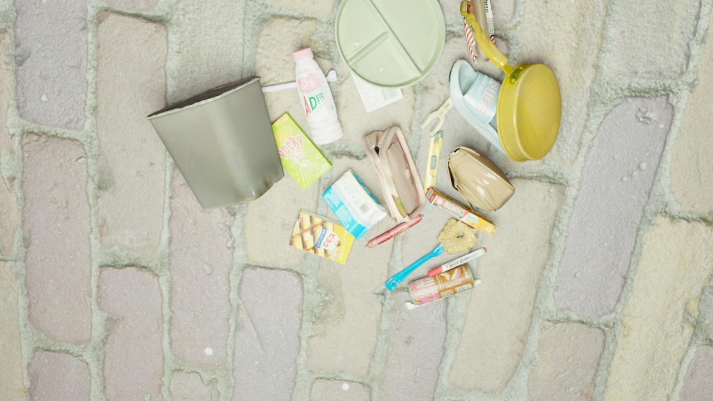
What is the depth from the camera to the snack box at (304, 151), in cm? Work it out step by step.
Opposite edges: (272, 124), (318, 178)
Physical size across the line of sight ≈ 16.0 cm
Size in pixels = sqrt((318 - 272)^2 + (178 - 124)^2) = 71 px
Focal length ≈ 510 px
Distance = focal length * physical size / size in pixels = 510 * 16.0 / 71 = 114.9 cm
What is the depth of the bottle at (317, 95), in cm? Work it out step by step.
Opposite edges: (303, 48), (328, 144)
Physical size across the line of sight ≈ 20.7 cm
Size in pixels = sqrt((328 - 303)^2 + (144 - 48)^2) = 99 px
Distance = focal length * physical size / size in pixels = 510 * 20.7 / 99 = 106.6 cm
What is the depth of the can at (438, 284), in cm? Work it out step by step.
Opposite edges: (405, 304), (479, 279)
Physical size across the line of sight ≈ 18.1 cm
Size in pixels = sqrt((479 - 405)^2 + (304 - 279)^2) = 78 px
Distance = focal length * physical size / size in pixels = 510 * 18.1 / 78 = 118.3 cm
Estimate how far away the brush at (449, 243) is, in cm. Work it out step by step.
Opposite edges: (390, 291), (461, 221)
Physical size across the line of sight ≈ 22.9 cm
Size in pixels = sqrt((461 - 390)^2 + (291 - 221)^2) = 100 px
Distance = focal length * physical size / size in pixels = 510 * 22.9 / 100 = 116.8 cm
